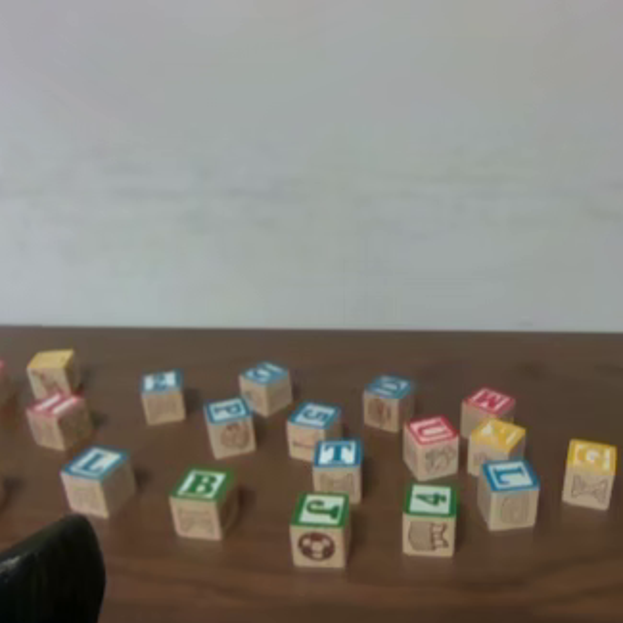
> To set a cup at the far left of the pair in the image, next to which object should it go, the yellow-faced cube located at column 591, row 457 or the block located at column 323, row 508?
the block
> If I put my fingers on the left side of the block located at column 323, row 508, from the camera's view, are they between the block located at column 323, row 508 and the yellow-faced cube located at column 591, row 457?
no
